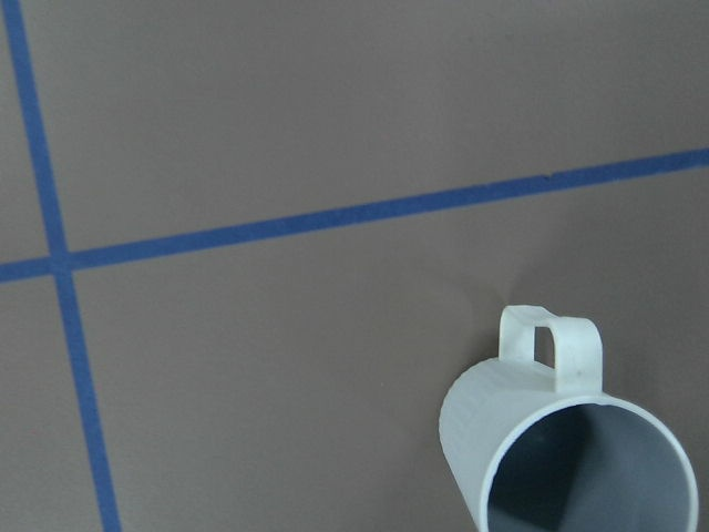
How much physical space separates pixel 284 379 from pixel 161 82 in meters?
0.172

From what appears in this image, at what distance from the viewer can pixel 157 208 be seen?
277 mm

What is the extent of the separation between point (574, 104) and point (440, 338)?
0.147 metres

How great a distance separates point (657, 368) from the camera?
0.285 meters

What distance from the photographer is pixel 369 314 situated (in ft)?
0.921

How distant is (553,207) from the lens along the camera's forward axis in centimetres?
28.1

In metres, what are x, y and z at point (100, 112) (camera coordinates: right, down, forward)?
(-0.136, -0.084, 0.275)

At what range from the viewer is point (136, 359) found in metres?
0.278

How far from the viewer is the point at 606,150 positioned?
281 millimetres

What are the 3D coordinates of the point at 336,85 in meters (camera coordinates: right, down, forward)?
(-0.010, -0.098, 0.277)

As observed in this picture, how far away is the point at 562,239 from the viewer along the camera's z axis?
0.925 feet

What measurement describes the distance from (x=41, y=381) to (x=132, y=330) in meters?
0.056

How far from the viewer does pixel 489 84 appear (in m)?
0.279

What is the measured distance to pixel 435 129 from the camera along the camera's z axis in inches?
10.97

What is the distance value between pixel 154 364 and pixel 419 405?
5.73 inches

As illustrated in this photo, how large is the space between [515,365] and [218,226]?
0.170 metres

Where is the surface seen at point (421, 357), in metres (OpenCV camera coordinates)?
(0.036, 0.048, 0.282)

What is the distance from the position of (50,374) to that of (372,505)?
18.9cm
